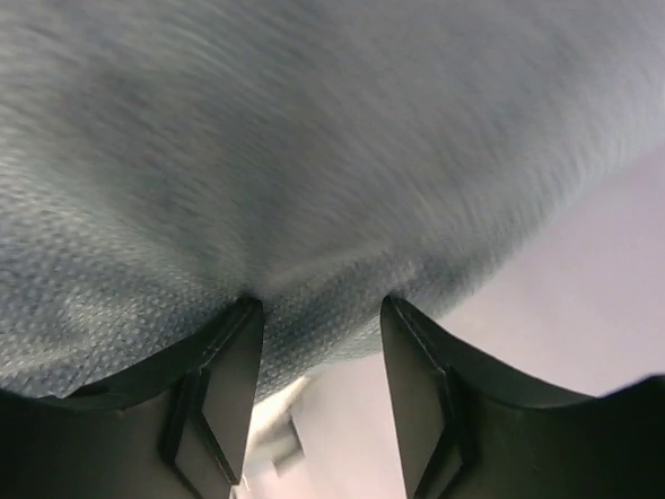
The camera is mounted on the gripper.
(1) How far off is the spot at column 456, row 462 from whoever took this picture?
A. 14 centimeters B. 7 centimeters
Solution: B
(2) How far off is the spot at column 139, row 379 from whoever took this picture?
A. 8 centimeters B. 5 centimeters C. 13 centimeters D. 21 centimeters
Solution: A
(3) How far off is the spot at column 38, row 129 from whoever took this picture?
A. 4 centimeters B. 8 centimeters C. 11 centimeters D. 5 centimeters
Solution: B
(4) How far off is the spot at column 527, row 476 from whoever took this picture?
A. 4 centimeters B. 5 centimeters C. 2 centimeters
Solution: B
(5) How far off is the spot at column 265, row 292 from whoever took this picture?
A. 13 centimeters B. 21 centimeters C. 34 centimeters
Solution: A
